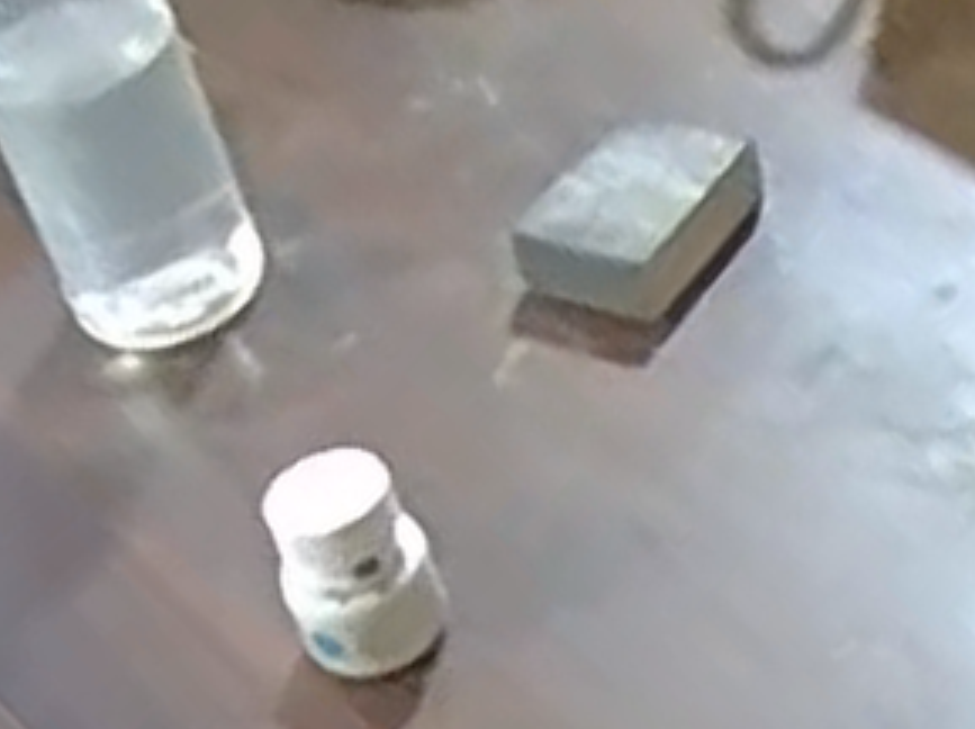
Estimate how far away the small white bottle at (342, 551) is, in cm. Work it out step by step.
Edge pixels: (313, 453), (395, 678)
True span ≈ 6.5 cm
Span in pixels = √((395 − 313)² + (678 − 453)²) = 239 px
Focal length ≈ 2330 px
Distance = focal length × true span ÷ span in pixels = 2330 × 6.5 ÷ 239 = 63.4 cm
